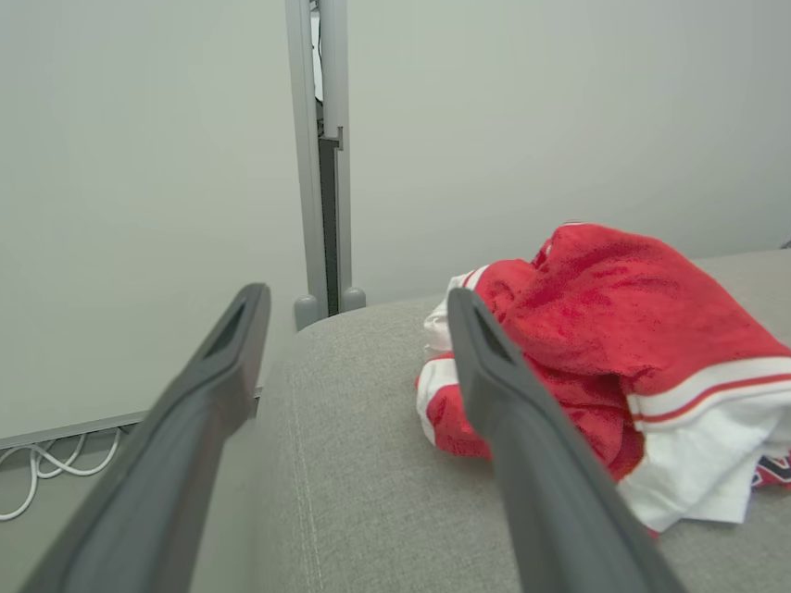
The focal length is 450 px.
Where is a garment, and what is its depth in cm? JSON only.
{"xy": [688, 396], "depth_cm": 19.8}
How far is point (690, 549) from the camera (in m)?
0.207
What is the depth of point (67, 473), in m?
0.729
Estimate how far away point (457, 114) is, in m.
0.688
